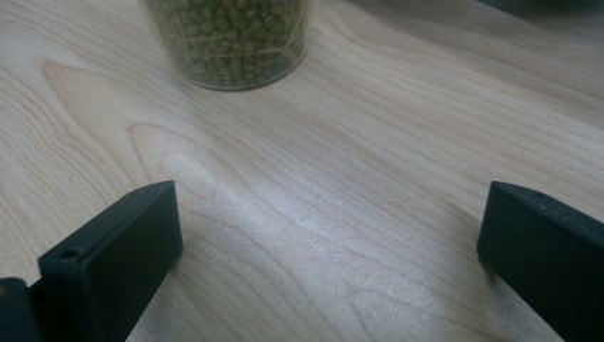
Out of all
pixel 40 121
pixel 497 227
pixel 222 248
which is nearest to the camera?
pixel 497 227

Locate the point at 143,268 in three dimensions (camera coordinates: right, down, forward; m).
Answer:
(-0.035, 0.021, 0.068)

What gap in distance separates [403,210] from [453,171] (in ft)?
0.083

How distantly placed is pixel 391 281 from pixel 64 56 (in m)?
0.170

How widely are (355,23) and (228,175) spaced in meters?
0.099

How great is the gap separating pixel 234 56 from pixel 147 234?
77 millimetres

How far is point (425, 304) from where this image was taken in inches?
3.68

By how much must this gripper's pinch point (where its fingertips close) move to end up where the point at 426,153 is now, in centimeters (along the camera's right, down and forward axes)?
(3.9, -1.6, 0.5)

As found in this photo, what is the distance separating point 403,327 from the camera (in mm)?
91

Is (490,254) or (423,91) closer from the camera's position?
(490,254)

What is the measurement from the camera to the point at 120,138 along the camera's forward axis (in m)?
0.121

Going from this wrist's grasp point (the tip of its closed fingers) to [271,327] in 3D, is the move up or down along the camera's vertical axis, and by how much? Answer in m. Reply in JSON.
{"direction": "down", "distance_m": 0.037}

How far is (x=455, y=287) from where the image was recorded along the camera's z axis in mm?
95

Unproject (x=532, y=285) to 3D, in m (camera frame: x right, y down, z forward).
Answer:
(0.052, 0.026, 0.069)

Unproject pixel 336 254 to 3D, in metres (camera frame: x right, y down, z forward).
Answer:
(0.012, 0.027, 0.100)

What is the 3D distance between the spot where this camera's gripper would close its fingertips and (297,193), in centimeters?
1.1

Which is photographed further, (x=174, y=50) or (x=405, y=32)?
(x=405, y=32)

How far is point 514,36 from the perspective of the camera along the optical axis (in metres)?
0.146

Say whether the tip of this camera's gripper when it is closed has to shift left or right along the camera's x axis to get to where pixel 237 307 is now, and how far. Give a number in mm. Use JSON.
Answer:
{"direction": "left", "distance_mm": 28}

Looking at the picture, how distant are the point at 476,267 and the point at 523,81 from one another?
8.8 cm

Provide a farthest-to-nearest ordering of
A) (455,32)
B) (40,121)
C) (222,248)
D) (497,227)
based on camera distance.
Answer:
(455,32)
(40,121)
(222,248)
(497,227)

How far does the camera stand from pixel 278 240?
0.337 feet

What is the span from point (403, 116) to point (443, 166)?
2.6 centimetres

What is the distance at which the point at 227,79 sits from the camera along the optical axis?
12.7 cm

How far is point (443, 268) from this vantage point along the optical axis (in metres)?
0.098

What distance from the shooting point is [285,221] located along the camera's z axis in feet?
0.346
